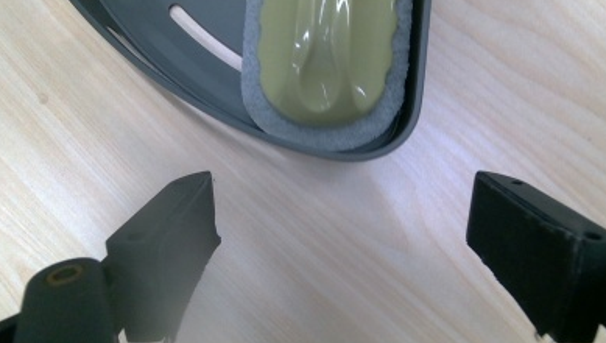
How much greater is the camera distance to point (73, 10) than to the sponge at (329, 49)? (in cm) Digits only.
6
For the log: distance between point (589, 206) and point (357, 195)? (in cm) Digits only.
12
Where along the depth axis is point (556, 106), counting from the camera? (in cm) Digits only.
18
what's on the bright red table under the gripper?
the table isn't red, it's a pale wood-grain surface, and the part right under the gripper is bare.
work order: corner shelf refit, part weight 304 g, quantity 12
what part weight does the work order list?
the work order lists a part weight of 304 g.
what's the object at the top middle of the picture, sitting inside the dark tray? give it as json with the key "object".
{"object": "scrubbing sponge with a handle"}
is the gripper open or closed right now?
open, jaws apart
